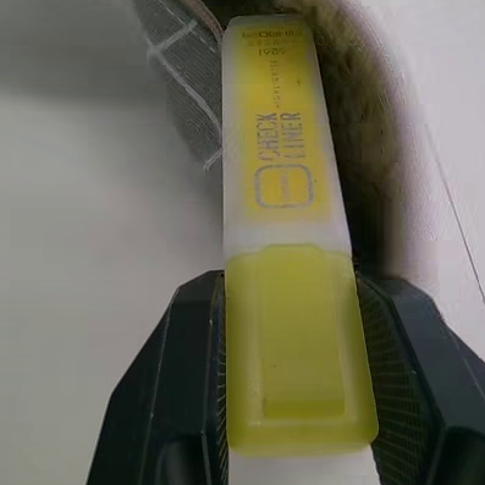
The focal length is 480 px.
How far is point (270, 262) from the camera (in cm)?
8.9
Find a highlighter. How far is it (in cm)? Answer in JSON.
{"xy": [287, 274], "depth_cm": 8.8}
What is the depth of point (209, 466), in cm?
6.0
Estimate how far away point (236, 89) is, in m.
0.114
